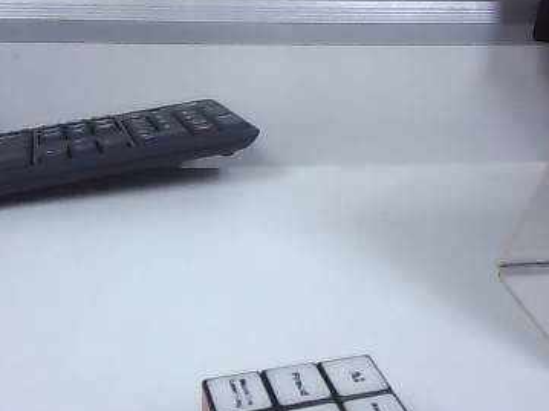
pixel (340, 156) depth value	24.5 inches
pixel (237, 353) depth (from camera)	12.6 inches
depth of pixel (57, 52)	22.4 inches
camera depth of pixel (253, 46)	23.0 inches
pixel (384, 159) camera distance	24.7 inches
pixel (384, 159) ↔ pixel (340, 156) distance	1.6 inches
